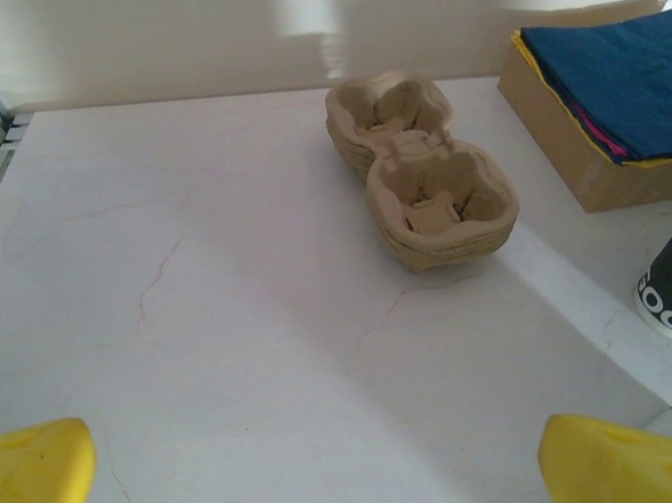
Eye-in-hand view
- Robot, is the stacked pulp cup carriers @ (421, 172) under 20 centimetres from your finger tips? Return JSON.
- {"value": false}
